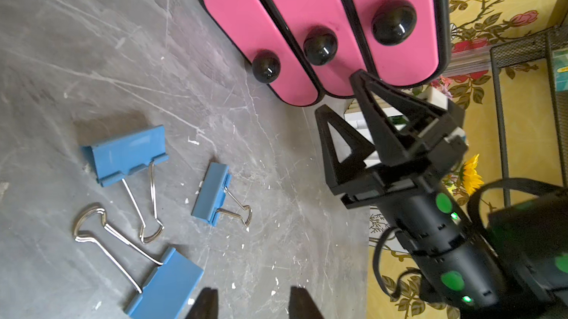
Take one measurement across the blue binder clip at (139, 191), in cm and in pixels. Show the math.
Actual size ~ 8.0 cm
Endpoints: (126, 135), (152, 240)
Size in pixels = sqrt((152 - 126)**2 + (240 - 135)**2) = 108 px
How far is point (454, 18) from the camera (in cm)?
57.8
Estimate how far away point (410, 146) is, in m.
0.19
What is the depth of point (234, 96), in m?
0.28
